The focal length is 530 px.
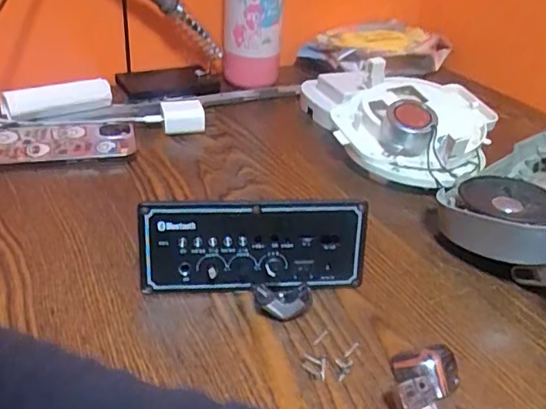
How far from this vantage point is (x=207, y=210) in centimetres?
33.8

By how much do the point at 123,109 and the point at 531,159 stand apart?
41.9cm

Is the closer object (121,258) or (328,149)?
(121,258)

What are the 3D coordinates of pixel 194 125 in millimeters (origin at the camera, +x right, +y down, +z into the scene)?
(-81, -82, 545)

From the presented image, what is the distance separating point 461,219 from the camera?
0.384 m

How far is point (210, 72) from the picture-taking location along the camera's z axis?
0.635 metres

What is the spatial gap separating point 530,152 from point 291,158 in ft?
0.777

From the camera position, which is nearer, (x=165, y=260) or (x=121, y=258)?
(x=165, y=260)

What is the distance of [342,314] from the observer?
0.351m

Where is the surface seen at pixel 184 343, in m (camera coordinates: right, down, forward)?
(-0.054, 0.086, 0.325)

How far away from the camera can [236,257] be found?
13.85 inches

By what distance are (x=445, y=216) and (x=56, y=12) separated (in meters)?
0.399

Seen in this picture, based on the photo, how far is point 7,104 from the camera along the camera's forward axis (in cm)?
53.0

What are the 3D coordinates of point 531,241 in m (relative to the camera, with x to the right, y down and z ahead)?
(0.172, 0.025, 0.351)

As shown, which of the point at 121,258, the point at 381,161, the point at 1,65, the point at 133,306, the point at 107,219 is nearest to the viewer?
the point at 133,306

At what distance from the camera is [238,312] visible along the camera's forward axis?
0.350 metres

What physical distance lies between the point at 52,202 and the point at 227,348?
8.68 inches

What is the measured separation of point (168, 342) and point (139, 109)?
1.001ft

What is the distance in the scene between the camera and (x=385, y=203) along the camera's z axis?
476mm

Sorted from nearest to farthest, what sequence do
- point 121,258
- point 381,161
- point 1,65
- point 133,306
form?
point 133,306 < point 121,258 < point 381,161 < point 1,65

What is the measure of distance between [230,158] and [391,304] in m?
0.222

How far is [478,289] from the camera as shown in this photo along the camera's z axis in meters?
0.377

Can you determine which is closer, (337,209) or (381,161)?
(337,209)
